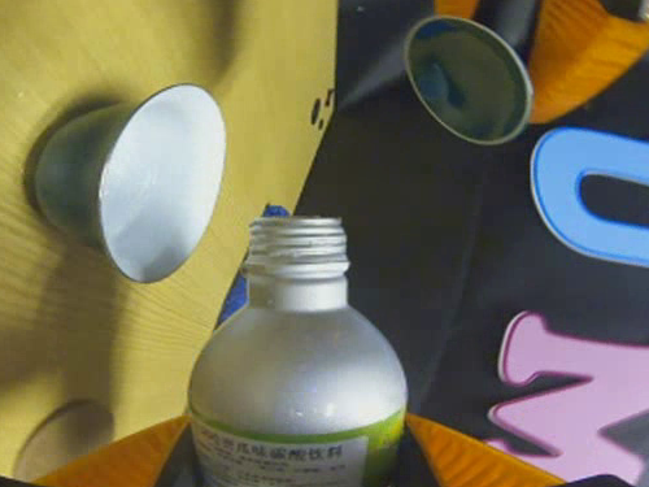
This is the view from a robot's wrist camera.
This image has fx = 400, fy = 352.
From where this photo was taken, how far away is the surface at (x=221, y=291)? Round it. Maybe 40 cm.
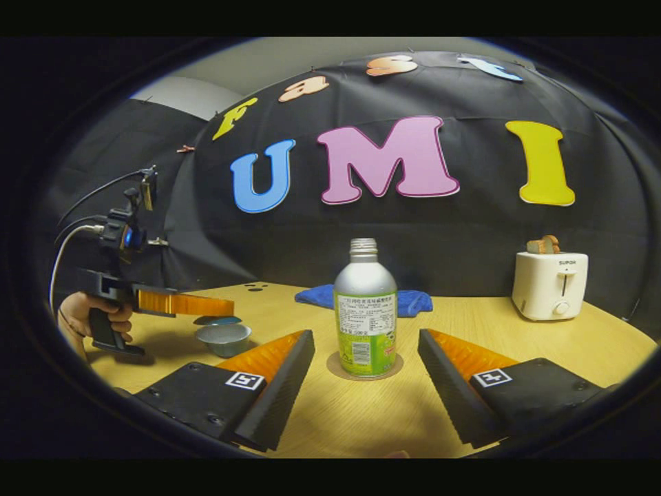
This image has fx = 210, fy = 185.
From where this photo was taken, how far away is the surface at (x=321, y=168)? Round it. Maybe 59 cm.
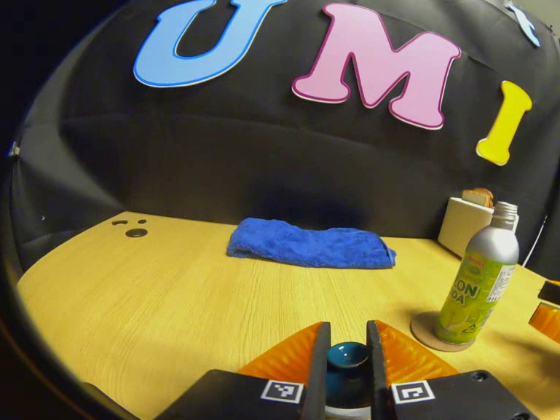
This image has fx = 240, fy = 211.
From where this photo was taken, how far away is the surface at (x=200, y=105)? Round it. Maybe 45 cm.
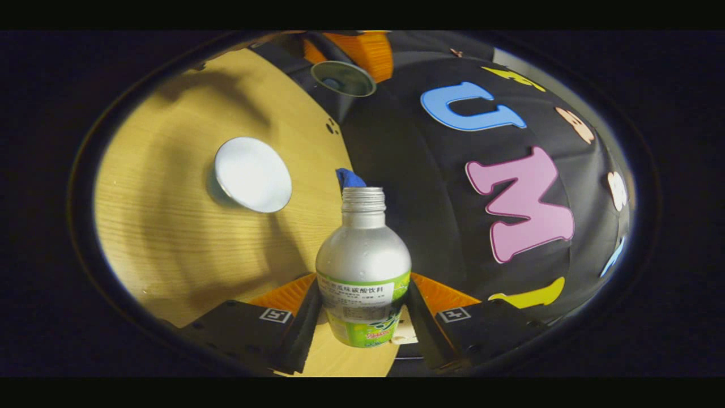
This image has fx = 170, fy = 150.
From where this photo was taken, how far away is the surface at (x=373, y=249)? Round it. Maybe 10 cm.
